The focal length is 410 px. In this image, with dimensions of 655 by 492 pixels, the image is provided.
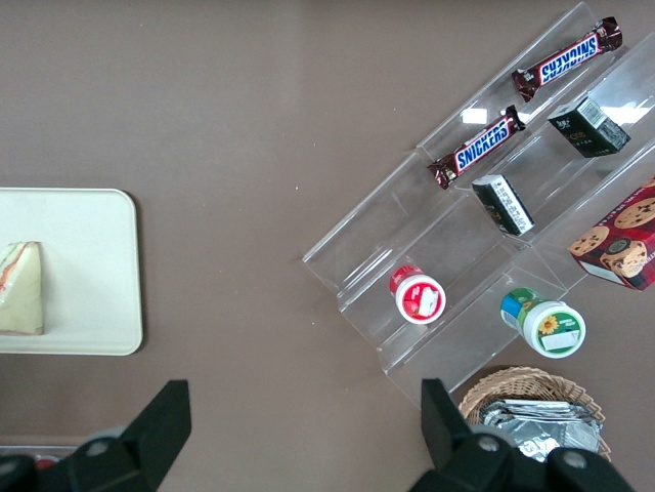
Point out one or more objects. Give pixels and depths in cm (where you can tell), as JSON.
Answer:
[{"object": "tray", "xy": [92, 267], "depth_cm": 62.4}, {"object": "clear stepped stand", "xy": [480, 236]}, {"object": "sandwich", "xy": [24, 289]}]

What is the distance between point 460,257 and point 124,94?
0.543 meters

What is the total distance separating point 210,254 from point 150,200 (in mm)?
118

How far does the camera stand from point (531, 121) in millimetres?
552

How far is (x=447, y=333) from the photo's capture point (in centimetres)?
53.8

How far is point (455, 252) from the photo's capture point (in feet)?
1.981

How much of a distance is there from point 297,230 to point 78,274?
1.133 ft

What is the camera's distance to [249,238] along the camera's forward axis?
2.006 ft

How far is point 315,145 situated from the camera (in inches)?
23.16

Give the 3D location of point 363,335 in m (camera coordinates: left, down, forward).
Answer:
(-0.046, 0.141, 0.616)

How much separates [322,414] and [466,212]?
38.5cm

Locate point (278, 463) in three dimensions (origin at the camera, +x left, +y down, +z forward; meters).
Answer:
(0.089, 0.359, 0.664)

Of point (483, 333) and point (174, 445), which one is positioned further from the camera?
point (483, 333)

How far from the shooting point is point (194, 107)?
58.7cm

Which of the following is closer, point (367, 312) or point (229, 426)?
point (367, 312)

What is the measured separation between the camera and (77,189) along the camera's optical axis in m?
0.609

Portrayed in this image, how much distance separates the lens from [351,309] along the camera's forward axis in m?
0.604

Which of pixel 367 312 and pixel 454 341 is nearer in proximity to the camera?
pixel 454 341
